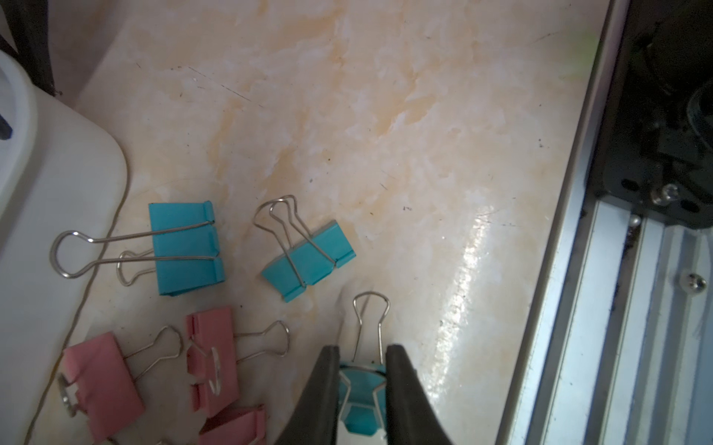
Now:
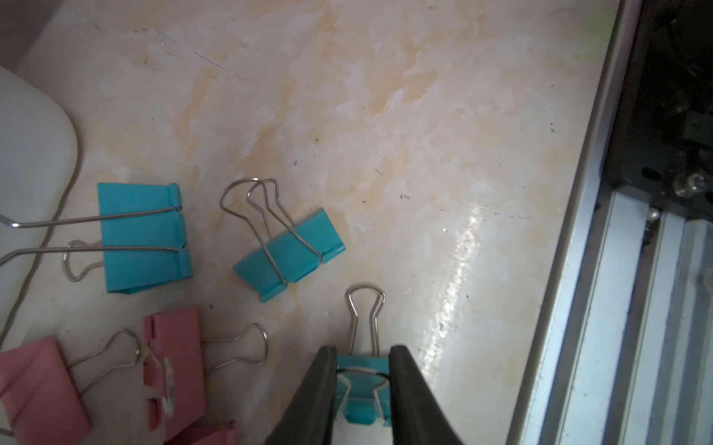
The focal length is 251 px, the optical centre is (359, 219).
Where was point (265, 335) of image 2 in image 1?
[288, 330]
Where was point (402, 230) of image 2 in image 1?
[405, 238]
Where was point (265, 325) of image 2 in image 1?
[287, 322]
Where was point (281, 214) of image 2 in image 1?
[300, 226]
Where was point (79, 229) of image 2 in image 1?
[130, 242]
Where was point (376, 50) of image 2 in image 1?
[380, 78]
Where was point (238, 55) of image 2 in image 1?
[259, 86]
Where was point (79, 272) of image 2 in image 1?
[130, 277]
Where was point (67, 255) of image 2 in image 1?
[120, 264]
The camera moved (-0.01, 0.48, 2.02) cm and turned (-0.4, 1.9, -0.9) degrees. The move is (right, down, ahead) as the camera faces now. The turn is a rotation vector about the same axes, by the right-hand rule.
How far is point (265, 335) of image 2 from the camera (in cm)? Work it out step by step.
Same point in image 1: (288, 330)
Lens distortion: small, but non-square pixels can throw off triangulation
Depth by eye ≈ 13.4 cm
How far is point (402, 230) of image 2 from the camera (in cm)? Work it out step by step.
Same point in image 1: (405, 238)
Lens distortion: small
With the camera's turn undone = (405, 238) rotated by (0.4, -1.9, 0.9) degrees = (396, 237)
Shift in y = 237 - 230 = 7 px, too small to triangulate
Depth by eye ≈ 14.4 cm
